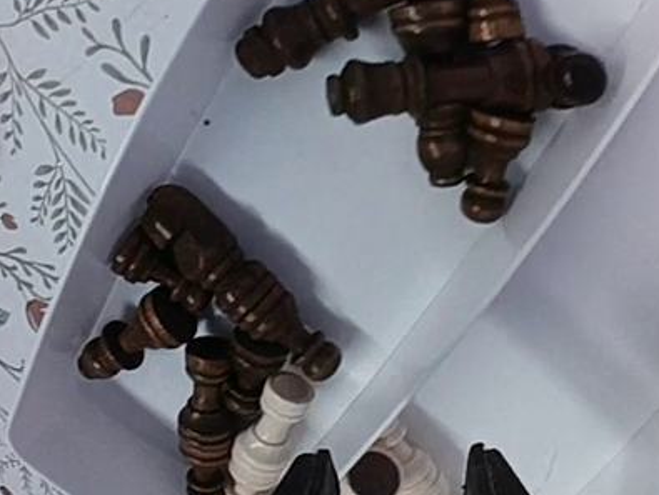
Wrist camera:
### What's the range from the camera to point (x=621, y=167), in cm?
12.8 centimetres

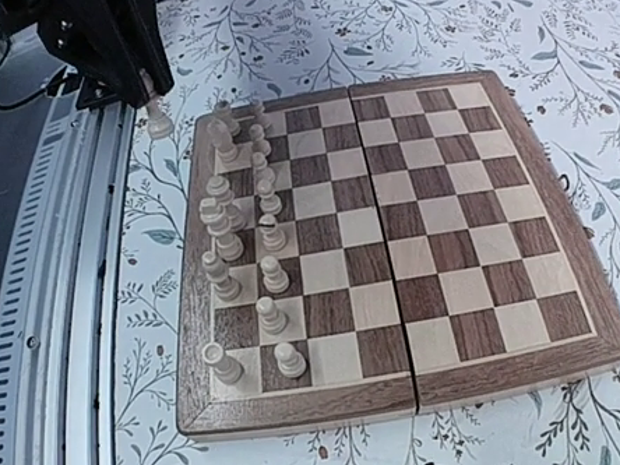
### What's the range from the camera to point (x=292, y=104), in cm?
41.7 centimetres

